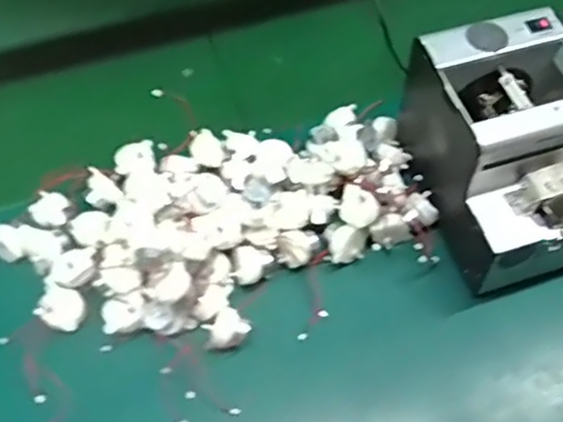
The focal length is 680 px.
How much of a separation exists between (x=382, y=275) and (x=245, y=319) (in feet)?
0.419

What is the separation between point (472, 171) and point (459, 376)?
170mm

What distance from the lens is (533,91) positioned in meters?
0.580

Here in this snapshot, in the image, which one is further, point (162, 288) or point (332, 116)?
point (332, 116)

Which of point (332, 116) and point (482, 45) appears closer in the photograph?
point (482, 45)

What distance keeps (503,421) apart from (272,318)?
20.4cm

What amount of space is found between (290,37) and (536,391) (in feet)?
1.542

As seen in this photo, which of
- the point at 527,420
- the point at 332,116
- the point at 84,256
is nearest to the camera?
the point at 527,420

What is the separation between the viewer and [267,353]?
55.5cm

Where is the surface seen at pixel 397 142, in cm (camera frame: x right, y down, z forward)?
(11.2, -6.6, 65.0)

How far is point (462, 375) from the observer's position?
551mm

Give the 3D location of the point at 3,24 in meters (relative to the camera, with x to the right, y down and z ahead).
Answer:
(-0.351, -0.236, 0.899)

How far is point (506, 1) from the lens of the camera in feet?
3.025

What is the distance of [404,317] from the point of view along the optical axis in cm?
57.6

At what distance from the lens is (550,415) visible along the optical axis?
0.535m

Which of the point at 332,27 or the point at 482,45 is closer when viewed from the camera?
the point at 482,45

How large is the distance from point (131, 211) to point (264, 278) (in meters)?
0.126

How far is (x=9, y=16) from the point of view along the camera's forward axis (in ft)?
2.931

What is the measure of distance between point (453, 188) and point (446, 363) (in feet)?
0.478

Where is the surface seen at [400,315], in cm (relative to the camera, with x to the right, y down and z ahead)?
(10.2, 9.0, 57.7)

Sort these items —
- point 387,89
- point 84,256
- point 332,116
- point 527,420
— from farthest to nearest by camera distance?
point 387,89 > point 332,116 > point 84,256 > point 527,420

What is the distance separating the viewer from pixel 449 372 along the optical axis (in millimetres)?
552

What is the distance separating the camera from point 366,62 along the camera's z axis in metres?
0.772
